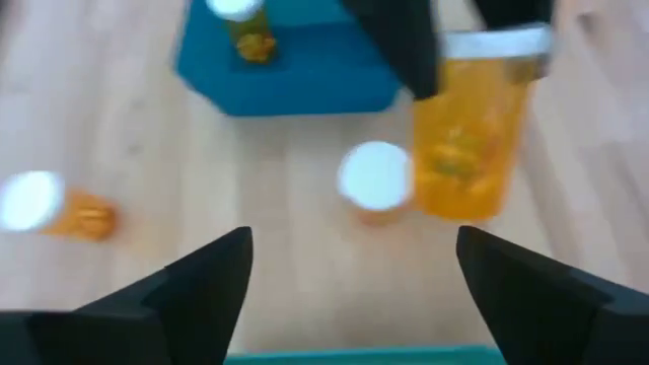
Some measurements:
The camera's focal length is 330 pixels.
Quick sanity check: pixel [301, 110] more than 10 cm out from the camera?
yes

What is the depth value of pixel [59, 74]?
35.1 cm

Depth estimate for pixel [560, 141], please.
26.3 cm

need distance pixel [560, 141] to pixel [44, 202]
38.8 cm

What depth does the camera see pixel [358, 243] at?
25.4 cm

